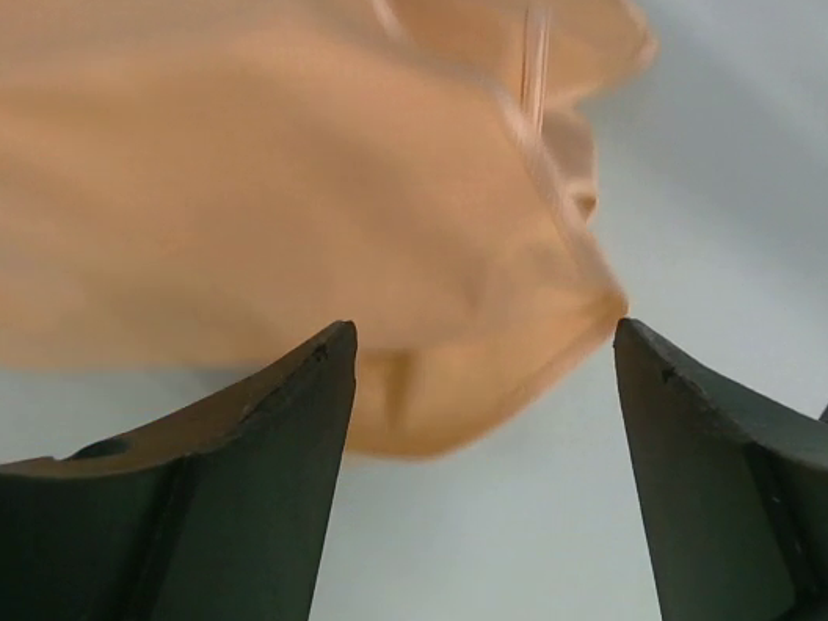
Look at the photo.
How far away from the fingertips is the napkin at [298, 165]? Answer in a sentence. The gap from the gripper tips to the napkin at [298, 165] is around 97 mm.
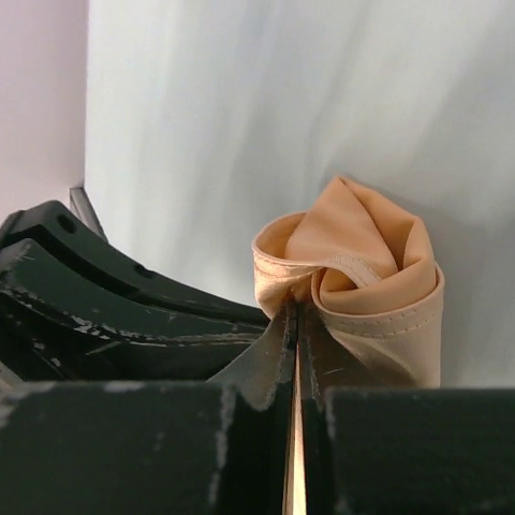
How far away from the fingertips is the cloth at [356, 269]? Answer in a sentence. The gap from the gripper tips to the cloth at [356, 269] is around 33 mm.
